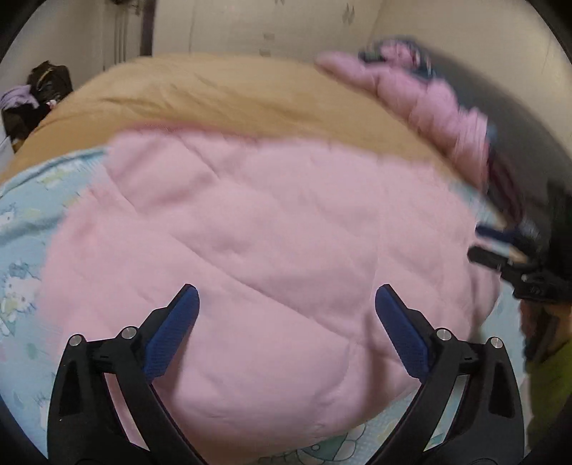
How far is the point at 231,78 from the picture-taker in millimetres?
662

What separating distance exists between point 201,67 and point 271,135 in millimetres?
722

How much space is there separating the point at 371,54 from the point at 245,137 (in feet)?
4.135

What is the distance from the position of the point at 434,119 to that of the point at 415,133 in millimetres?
127

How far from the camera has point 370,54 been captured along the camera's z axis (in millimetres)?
987

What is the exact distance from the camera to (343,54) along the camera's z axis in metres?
1.980

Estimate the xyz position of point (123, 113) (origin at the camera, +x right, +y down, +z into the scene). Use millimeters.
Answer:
(-400, -282, 375)

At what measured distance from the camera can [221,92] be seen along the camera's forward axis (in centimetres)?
53.2

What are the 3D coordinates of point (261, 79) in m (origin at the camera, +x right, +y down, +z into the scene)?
(-0.096, -0.586, 0.721)

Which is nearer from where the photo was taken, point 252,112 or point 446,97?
point 252,112

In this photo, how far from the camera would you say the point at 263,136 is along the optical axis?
398mm

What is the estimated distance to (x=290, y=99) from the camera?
0.607 meters

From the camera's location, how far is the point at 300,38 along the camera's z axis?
174.2 cm

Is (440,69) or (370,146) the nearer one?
(370,146)

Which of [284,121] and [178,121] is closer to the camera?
[178,121]

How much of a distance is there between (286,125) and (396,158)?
12.06 inches

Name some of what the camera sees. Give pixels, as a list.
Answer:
- pink quilt (268, 233)

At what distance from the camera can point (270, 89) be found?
63.2 cm
